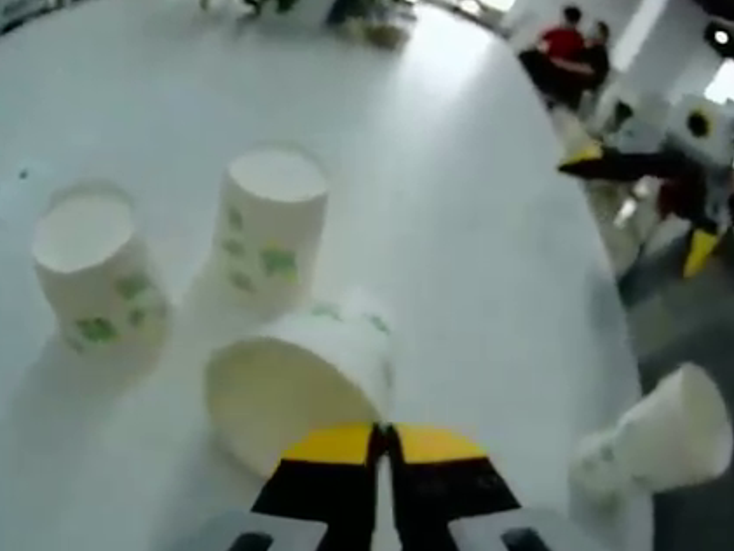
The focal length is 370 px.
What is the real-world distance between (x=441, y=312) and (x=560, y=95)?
115.43 inches

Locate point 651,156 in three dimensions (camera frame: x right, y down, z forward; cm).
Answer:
(28.0, -11.6, 27.3)

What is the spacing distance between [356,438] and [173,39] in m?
0.619

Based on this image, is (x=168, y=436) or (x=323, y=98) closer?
(x=168, y=436)

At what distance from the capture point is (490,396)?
0.227m

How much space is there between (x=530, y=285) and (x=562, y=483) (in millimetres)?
176

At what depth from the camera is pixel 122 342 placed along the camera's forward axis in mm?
142

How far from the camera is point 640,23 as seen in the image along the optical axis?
9.105 feet

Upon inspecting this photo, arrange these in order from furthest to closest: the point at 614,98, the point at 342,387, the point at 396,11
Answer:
the point at 614,98, the point at 396,11, the point at 342,387

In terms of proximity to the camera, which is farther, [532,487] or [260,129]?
[260,129]

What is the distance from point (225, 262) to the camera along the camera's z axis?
188 mm

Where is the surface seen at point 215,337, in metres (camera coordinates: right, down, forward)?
(-0.086, 0.035, 0.197)

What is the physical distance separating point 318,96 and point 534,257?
0.312m

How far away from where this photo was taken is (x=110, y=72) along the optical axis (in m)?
0.340

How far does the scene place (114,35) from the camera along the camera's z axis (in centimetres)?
41.4

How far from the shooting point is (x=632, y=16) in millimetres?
2987

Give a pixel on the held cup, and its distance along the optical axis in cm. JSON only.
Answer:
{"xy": [295, 380], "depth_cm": 11.3}

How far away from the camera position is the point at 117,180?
0.793 ft

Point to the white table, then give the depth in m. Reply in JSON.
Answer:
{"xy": [441, 185], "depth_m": 0.366}
